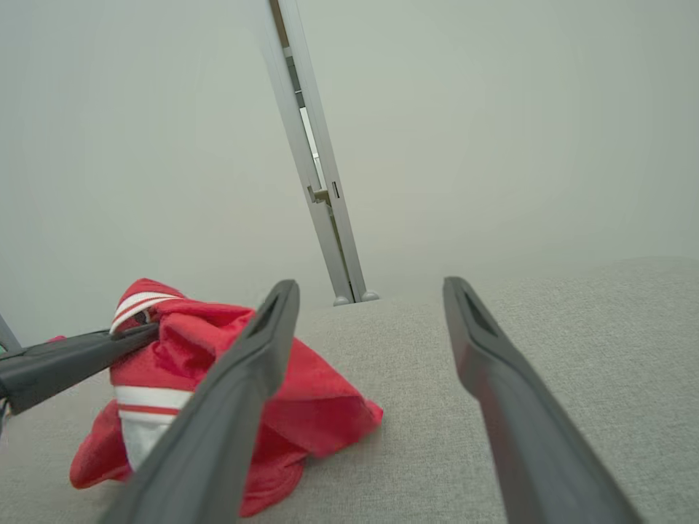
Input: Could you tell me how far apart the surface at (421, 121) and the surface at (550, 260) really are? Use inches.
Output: They're about 15.3 inches apart.
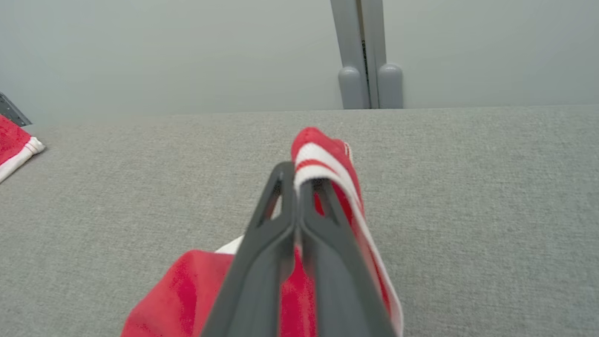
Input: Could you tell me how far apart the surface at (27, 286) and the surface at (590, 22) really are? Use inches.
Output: They're about 27.2 inches apart.
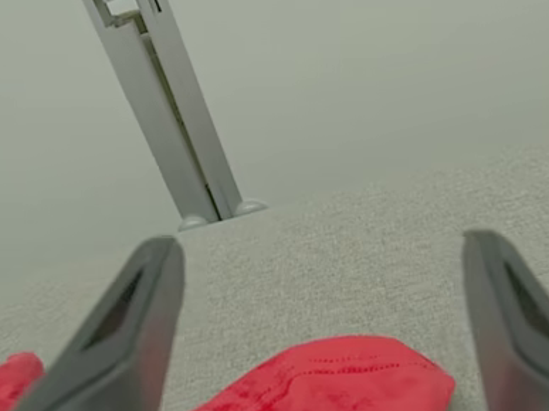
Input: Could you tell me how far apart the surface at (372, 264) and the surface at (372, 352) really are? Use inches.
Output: They're about 4.0 inches apart.
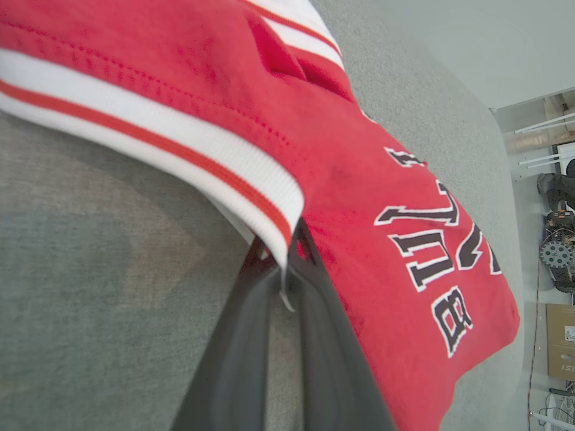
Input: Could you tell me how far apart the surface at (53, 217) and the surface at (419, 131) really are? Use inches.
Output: They're about 11.1 inches apart.
